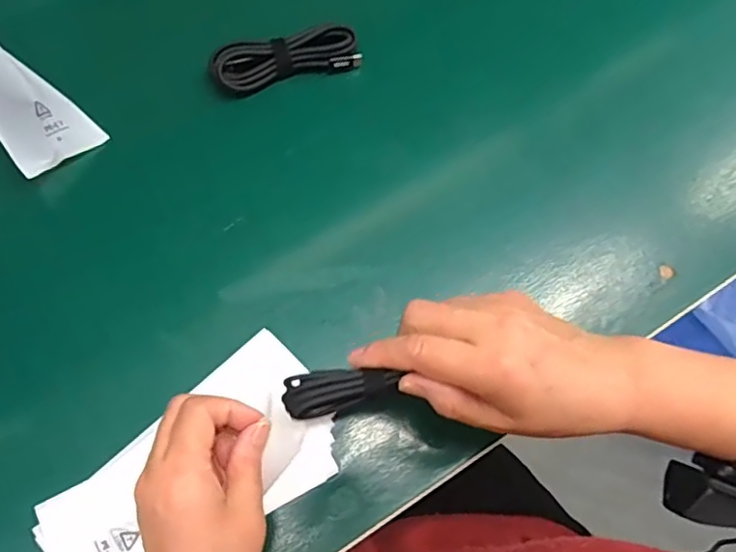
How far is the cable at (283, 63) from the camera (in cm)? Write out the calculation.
Endpoints: (210, 77), (357, 40)
True size ~ 11.2 cm
Apparent size = sqrt((357 - 210)**2 + (77 - 40)**2) = 152 px
Focal length ~ 590 px
Depth = focal length * true size / apparent size = 590 * 11.2 / 152 = 43.5 cm
